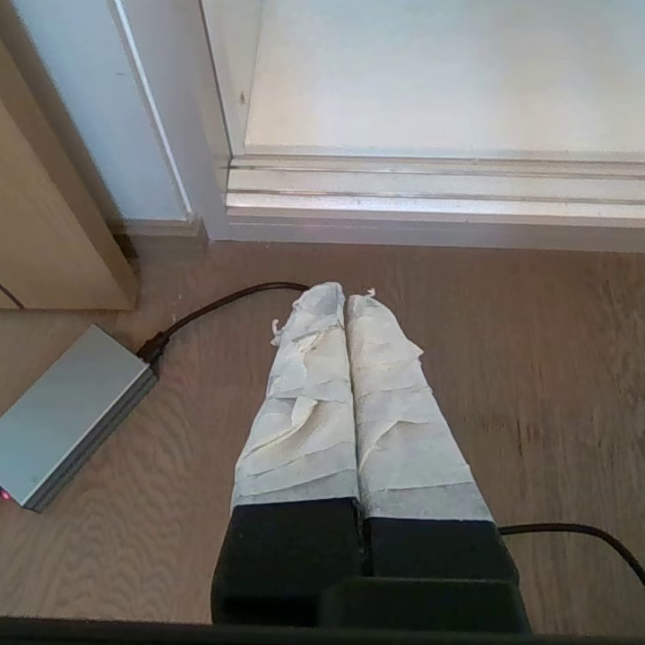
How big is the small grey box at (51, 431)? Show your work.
Physical span ≈ 20.7 cm
Edge pixels: (0, 485), (128, 351)
Apparent span = sqrt((128 - 0)^2 + (485 - 351)^2) = 185 px
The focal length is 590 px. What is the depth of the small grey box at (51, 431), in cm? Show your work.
Distance from the camera = focal length * physical span / apparent span = 590 * 20.7 / 185 = 66.0 cm
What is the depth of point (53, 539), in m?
0.69
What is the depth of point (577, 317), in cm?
78.2
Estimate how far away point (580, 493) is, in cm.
68.5
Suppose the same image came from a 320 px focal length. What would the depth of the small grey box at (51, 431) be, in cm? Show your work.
Distance from the camera = focal length * physical span / apparent span = 320 * 20.7 / 185 = 35.8 cm
